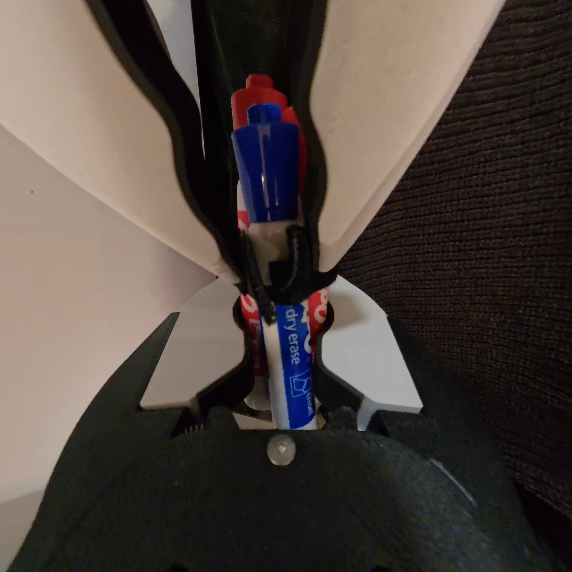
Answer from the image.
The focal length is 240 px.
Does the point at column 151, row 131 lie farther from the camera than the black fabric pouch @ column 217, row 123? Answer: no
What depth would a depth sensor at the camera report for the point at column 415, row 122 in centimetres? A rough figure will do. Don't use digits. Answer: four centimetres
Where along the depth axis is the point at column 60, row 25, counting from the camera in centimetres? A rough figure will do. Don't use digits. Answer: three centimetres
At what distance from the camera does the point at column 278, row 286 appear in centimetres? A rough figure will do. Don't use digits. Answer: seven centimetres
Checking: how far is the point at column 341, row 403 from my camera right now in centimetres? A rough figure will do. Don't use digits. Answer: seven centimetres
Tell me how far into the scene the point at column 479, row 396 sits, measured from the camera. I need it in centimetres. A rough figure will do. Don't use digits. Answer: fourteen centimetres
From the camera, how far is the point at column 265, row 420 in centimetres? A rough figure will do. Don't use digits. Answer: twenty centimetres
